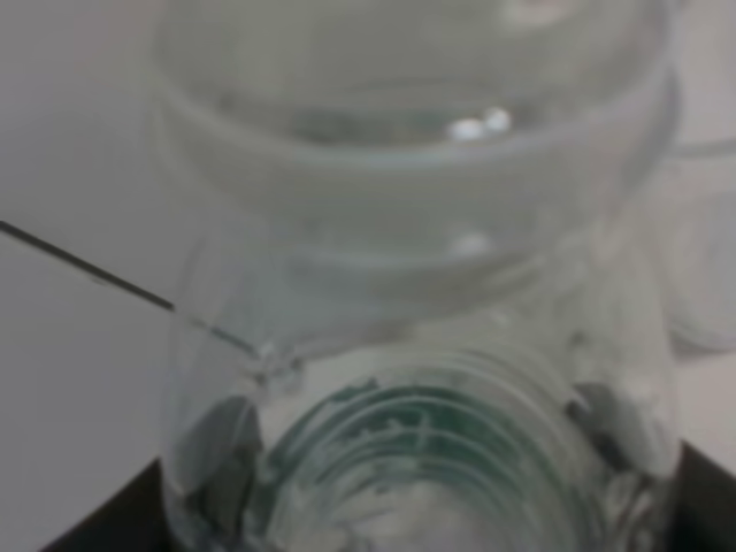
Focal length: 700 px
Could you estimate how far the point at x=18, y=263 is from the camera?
26.4cm
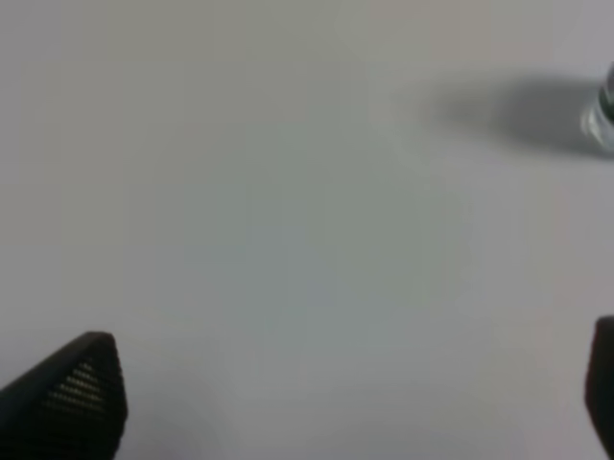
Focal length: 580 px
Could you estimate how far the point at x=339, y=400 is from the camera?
32.0cm
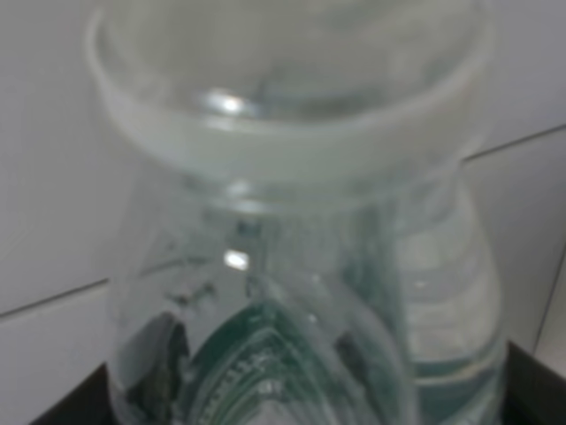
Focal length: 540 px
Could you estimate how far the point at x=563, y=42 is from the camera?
21.3cm
